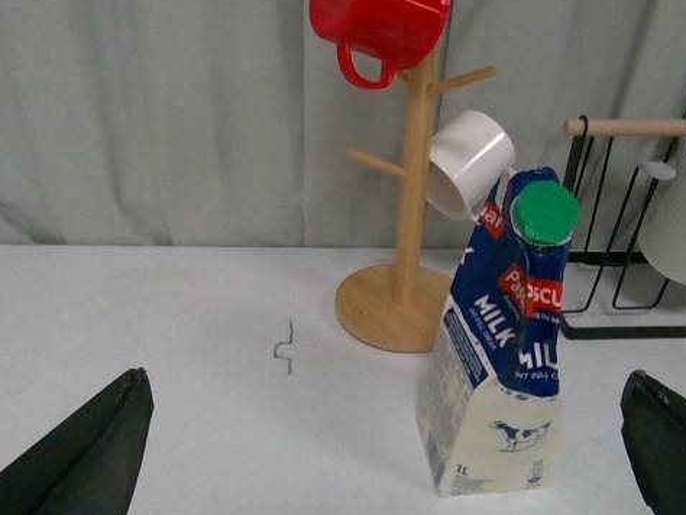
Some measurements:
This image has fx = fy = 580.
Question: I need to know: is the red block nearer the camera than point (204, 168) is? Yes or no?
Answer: can't see any red block

